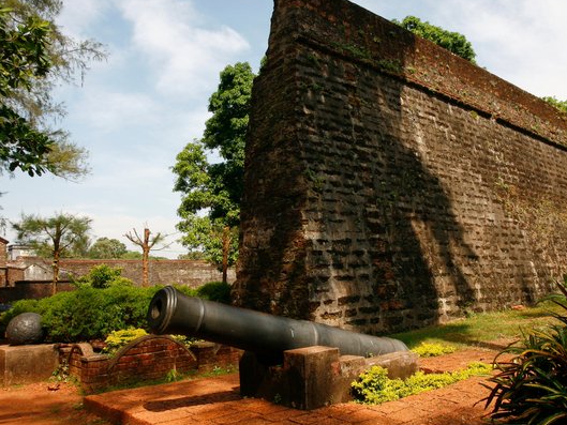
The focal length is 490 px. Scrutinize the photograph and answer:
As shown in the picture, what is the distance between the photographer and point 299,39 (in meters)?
7.32

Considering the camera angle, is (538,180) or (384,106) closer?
(384,106)

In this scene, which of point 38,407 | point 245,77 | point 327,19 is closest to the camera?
point 38,407

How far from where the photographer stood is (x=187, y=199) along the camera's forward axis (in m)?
22.6

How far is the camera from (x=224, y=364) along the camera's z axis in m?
6.18

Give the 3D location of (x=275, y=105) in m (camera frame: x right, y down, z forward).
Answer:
(-0.09, -1.60, 7.35)

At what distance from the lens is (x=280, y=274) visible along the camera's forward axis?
21.7 ft

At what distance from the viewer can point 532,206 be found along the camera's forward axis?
10912 millimetres

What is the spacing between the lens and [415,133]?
8.70 metres

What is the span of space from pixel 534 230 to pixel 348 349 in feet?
27.1

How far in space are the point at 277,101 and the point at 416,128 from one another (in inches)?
114

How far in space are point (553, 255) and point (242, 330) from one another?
9.93 meters

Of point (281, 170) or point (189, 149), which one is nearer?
point (281, 170)

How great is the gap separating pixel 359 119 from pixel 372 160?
27.5 inches

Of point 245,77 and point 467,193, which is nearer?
point 467,193

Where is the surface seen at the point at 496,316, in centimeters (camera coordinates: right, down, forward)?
(371, 180, 806)

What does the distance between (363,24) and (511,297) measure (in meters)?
5.88

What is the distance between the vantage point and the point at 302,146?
22.4ft

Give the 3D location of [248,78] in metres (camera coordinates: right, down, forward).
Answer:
(-1.55, -6.20, 22.96)

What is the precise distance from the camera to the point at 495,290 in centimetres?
889

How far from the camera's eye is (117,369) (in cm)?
552

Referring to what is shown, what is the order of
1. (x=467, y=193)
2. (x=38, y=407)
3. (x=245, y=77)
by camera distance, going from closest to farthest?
1. (x=38, y=407)
2. (x=467, y=193)
3. (x=245, y=77)

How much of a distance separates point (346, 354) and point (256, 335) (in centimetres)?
97
